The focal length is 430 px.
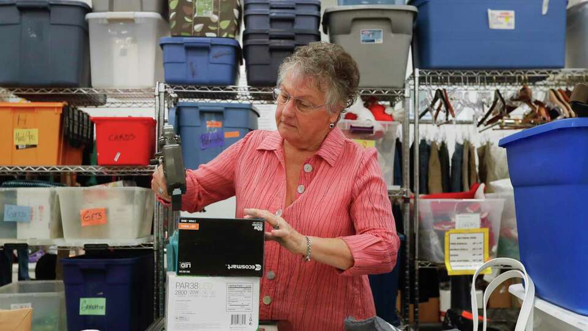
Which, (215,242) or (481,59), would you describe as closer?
(215,242)

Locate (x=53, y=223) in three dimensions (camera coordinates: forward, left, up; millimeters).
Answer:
(2311, 1283, -309)

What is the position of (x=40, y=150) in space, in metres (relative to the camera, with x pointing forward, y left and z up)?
(2.36, 1.38, 0.08)

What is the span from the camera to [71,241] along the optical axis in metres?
2.28

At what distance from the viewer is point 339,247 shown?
3.93 ft

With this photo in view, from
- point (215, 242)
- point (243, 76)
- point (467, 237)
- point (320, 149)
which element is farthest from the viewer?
point (243, 76)

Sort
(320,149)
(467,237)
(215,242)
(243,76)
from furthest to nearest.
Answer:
(243,76) > (467,237) > (320,149) > (215,242)

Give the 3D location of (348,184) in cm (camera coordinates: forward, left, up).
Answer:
(138, -17, -6)

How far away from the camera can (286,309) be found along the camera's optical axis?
1337 millimetres

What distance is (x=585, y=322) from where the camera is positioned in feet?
2.78

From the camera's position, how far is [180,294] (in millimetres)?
974

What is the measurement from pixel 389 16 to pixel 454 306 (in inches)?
65.3

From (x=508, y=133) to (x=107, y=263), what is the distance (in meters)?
2.81

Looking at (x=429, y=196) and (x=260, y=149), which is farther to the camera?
(x=429, y=196)

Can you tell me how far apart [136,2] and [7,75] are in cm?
82

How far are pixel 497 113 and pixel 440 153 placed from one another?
40 cm

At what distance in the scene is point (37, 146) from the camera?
2.36 meters

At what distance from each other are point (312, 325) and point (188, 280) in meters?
0.52

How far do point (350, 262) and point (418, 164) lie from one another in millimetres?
1439

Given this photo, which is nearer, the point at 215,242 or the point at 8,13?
the point at 215,242

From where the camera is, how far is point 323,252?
3.85 feet

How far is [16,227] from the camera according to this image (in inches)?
90.4

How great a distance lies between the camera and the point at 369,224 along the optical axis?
131cm
